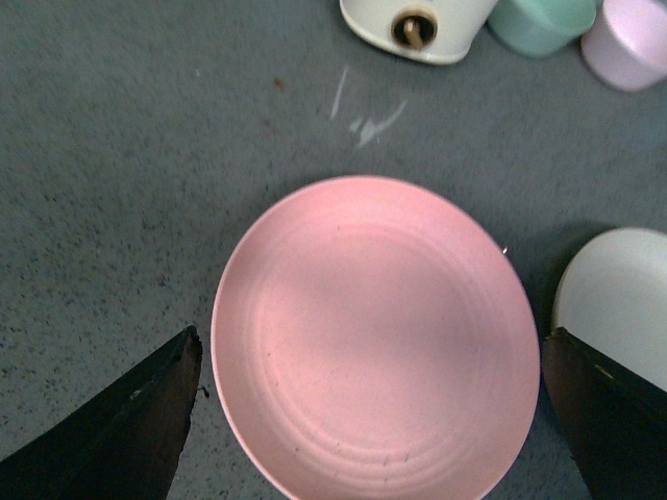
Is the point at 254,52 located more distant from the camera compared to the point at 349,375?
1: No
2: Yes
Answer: 2
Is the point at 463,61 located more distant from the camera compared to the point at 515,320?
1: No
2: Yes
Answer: 2
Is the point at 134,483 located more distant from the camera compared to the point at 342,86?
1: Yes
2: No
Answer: 2
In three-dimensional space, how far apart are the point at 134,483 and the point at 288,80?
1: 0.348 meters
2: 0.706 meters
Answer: 1
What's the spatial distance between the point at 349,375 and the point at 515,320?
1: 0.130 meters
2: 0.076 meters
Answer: 1
